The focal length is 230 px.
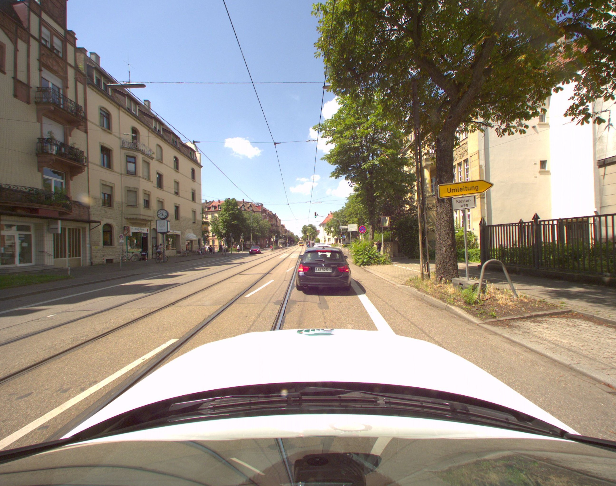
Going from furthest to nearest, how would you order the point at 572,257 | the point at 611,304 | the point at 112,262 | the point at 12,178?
the point at 112,262 → the point at 12,178 → the point at 572,257 → the point at 611,304

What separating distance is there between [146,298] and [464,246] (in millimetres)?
21799

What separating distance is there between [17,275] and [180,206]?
23100 millimetres

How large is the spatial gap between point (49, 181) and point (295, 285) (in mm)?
23852

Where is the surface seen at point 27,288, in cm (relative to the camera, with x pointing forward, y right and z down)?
(950, -1174, 191)

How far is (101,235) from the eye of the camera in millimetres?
20141

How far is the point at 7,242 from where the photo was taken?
1562 centimetres

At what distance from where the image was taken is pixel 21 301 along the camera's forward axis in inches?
291

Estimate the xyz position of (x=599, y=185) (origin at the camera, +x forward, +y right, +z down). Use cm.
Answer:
(1112, 1383, -267)

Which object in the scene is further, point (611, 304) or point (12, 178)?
point (12, 178)

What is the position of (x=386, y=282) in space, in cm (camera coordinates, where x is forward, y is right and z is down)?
(923, 298, 163)

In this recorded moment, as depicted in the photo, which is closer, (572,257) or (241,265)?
(572,257)

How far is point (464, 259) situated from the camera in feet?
53.9

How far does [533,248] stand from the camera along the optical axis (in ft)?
28.0

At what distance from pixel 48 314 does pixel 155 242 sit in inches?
1006

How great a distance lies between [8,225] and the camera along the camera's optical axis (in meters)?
14.2

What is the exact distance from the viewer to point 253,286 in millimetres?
8538

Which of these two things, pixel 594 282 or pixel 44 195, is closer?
pixel 594 282

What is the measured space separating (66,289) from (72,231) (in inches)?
464

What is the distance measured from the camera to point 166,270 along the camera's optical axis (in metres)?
17.2

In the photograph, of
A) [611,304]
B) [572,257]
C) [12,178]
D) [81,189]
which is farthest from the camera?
[81,189]

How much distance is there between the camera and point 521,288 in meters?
6.56

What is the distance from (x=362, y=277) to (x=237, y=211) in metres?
53.4
